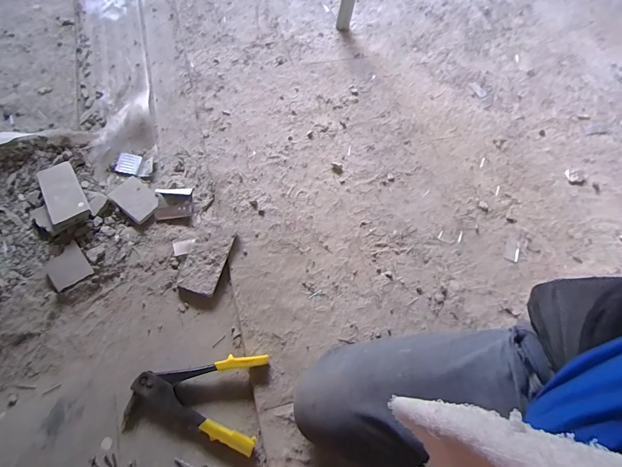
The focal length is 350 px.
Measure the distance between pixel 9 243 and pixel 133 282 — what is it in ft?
0.97

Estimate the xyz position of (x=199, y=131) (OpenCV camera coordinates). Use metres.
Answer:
(-0.287, -0.261, 0.879)

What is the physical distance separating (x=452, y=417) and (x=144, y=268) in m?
0.65

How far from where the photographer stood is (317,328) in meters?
0.71

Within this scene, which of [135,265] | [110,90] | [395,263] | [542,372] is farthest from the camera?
[110,90]

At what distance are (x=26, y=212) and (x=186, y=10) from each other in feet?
2.47

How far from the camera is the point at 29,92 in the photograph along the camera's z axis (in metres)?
0.87

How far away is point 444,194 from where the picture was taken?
0.90 meters

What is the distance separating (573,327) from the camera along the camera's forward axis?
445 millimetres

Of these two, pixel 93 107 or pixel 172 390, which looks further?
pixel 93 107

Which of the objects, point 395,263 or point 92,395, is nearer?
point 92,395

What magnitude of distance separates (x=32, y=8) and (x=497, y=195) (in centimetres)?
142.8

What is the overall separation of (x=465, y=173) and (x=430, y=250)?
24.9 cm

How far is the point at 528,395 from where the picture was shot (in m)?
0.41

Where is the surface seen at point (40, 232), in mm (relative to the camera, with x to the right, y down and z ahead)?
(-592, -2, 714)

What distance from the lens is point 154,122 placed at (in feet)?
2.86

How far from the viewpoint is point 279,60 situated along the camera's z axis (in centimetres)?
100.1

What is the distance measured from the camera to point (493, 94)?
1065mm

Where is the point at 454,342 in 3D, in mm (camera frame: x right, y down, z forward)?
(189, 145, 493)

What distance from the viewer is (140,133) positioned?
846mm

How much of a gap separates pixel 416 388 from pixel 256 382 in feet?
1.03

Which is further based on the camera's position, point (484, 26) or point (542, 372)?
point (484, 26)

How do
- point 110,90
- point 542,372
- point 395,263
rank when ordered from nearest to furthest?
point 542,372 < point 395,263 < point 110,90
